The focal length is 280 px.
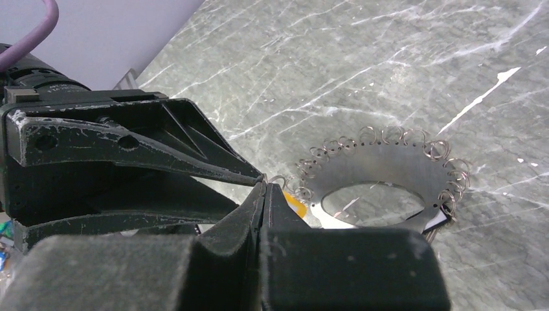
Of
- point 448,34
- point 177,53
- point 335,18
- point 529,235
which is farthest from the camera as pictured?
point 177,53

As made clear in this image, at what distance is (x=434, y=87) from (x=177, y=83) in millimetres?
440

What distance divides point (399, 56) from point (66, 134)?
351 mm

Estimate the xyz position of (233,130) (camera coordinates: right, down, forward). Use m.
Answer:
(-0.073, -0.037, 0.445)

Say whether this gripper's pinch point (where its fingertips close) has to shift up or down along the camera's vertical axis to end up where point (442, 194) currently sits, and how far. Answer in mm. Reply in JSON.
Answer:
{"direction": "down", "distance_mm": 23}

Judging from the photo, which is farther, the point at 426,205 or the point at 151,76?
the point at 151,76

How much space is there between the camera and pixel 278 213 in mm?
97

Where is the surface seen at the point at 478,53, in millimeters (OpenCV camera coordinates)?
(220, -112, 308)

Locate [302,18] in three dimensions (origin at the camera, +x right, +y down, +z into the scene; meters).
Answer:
(0.035, -0.213, 0.439)

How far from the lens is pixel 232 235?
7.9 centimetres

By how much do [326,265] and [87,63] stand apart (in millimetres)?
693

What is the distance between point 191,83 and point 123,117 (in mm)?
387

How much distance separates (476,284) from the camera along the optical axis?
25.8 cm

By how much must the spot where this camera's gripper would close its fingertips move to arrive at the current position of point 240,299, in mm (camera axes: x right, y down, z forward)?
(-3, 13, -89)

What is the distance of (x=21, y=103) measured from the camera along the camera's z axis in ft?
0.41

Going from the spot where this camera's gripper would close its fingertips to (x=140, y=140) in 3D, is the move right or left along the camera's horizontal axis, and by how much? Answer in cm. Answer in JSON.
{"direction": "left", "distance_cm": 6.7}

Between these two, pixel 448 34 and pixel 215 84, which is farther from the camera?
pixel 215 84

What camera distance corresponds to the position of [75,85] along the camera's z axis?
0.592 ft

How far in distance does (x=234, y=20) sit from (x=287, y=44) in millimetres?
141

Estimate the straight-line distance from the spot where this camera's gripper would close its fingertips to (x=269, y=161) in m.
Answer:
0.25

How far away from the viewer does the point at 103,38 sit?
54.6 cm

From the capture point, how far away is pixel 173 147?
0.17 meters

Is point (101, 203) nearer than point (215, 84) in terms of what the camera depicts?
Yes

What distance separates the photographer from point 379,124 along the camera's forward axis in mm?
339

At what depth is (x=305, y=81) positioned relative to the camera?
1.328 feet

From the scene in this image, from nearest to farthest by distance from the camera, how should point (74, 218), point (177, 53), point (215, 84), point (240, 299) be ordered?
point (240, 299), point (74, 218), point (215, 84), point (177, 53)

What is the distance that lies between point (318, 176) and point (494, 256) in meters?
0.19
